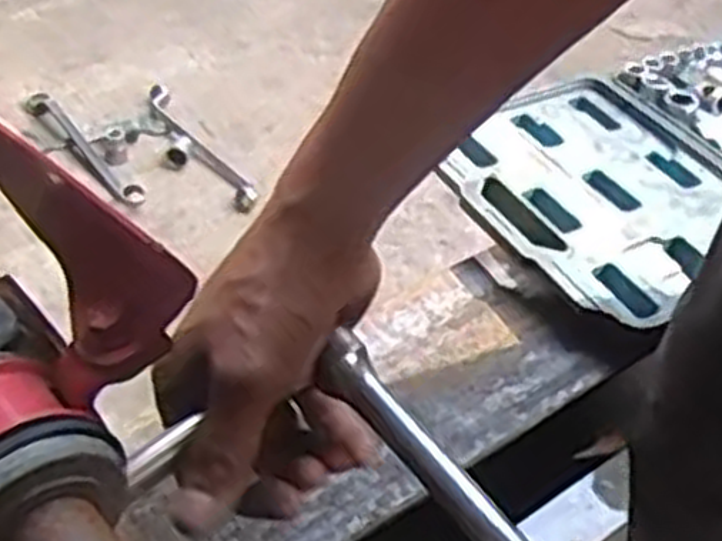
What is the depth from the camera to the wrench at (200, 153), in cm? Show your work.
Opposite edges: (146, 98), (249, 212)
Real size across the line of sight ≈ 19.3 cm
Size in the image = sqrt((249 - 146)^2 + (212 - 98)^2) = 154 px
Focal length ≈ 1040 px
Distance = focal length * real size / size in the image = 1040 * 19.3 / 154 = 130.3 cm
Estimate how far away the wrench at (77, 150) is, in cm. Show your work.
Opposite edges: (29, 96), (141, 205)
Real size across the line of sight ≈ 19.2 cm
Size in the image = sqrt((141 - 29)^2 + (205 - 96)^2) = 156 px
Distance = focal length * real size / size in the image = 1040 * 19.2 / 156 = 128.0 cm
